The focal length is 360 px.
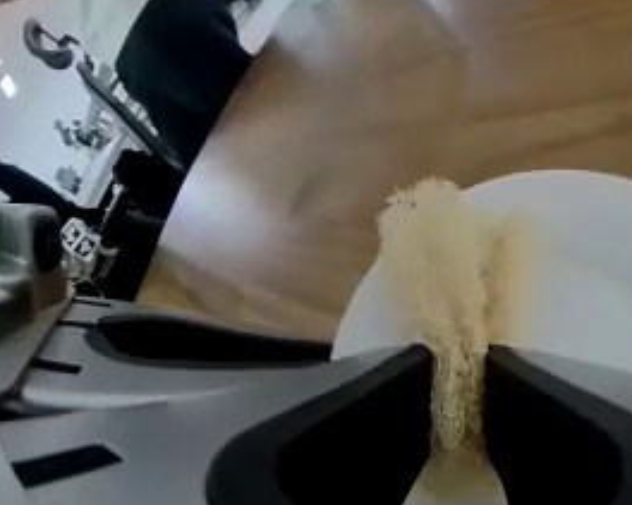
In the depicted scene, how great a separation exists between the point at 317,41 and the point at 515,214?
1.009 ft

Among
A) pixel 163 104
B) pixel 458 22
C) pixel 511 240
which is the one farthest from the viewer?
pixel 163 104

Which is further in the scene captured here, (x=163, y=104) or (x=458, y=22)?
(x=163, y=104)

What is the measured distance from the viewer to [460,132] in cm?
15.0

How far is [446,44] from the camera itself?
0.180m

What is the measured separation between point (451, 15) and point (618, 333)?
207mm

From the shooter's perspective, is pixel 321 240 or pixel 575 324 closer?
pixel 575 324

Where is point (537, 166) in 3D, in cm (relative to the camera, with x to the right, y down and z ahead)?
(8.0, -3.0, 11.4)

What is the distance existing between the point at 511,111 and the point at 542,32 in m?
0.049

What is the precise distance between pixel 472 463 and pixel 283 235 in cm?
16.8

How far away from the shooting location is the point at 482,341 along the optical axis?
104mm

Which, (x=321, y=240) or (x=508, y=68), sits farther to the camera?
(x=321, y=240)

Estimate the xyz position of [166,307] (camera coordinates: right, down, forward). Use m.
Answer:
(-0.139, 0.052, 0.363)

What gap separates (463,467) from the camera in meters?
0.107

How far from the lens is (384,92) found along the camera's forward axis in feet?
0.691

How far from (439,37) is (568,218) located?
0.510 ft

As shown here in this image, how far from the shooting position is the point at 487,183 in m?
0.119

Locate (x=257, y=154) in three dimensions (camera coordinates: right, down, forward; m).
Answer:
(-0.053, -0.082, 0.325)

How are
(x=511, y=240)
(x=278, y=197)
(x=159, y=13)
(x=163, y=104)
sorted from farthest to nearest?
(x=163, y=104) > (x=159, y=13) > (x=278, y=197) > (x=511, y=240)

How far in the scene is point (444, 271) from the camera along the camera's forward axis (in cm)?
11.4

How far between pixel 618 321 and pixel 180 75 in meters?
0.872

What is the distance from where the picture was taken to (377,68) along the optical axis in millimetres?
228

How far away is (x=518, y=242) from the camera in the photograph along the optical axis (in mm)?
109
